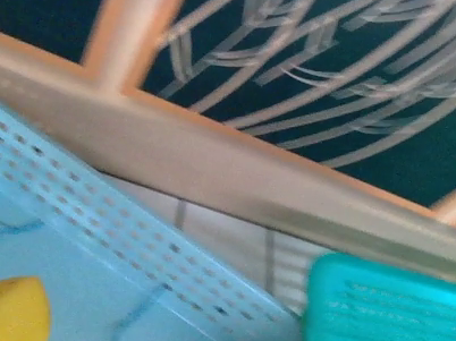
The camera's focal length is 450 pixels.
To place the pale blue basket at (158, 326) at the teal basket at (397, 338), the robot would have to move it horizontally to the right in the image.
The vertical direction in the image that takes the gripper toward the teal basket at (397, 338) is down.
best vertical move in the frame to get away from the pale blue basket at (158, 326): up
